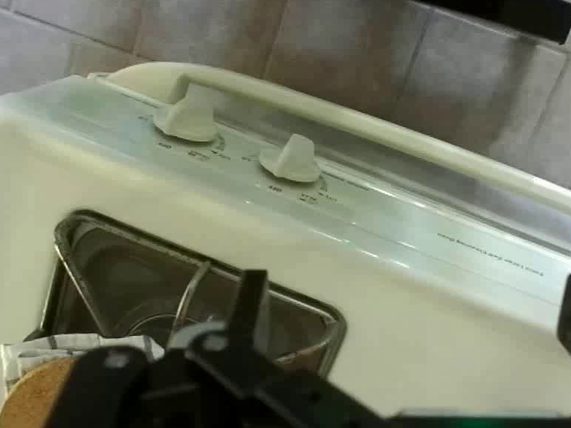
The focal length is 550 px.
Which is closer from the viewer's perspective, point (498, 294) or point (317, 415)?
point (317, 415)

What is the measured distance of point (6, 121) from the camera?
0.401 metres

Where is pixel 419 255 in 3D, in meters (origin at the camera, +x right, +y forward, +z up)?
(0.097, 0.389, -0.031)

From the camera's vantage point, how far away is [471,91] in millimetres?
1200

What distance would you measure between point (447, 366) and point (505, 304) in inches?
2.41

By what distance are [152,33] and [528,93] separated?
0.864 m

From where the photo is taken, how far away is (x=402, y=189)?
47.0 centimetres

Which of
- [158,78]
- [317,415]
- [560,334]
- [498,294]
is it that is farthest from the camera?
[158,78]

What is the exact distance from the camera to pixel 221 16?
126.7cm

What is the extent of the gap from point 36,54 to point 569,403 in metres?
1.388

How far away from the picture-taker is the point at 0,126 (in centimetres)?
40.3

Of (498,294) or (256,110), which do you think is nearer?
(498,294)

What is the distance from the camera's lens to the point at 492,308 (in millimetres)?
367

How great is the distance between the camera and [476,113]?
1.209m

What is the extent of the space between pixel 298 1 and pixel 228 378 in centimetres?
123.1

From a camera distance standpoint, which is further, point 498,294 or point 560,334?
point 498,294

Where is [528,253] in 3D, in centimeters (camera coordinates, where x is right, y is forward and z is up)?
(19.6, 42.9, -3.2)

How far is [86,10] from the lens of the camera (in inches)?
52.18

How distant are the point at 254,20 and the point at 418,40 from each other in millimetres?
370

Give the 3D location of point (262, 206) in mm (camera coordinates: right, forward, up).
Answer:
(-16, 386, 5)

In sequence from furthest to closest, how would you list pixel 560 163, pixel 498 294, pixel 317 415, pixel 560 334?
pixel 560 163
pixel 498 294
pixel 560 334
pixel 317 415

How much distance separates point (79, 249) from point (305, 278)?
0.172m

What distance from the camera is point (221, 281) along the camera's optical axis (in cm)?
40.0
